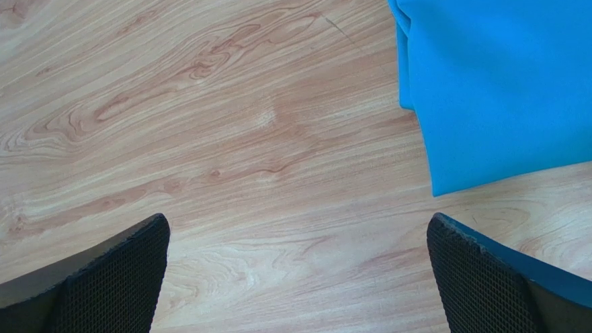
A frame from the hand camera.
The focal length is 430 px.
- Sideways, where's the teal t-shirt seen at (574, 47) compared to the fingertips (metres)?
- Right 0.15 metres.
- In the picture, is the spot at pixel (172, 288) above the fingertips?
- No.
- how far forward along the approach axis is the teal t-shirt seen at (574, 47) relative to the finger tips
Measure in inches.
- 4 inches.
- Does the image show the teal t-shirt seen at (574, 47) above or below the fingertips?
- Above.
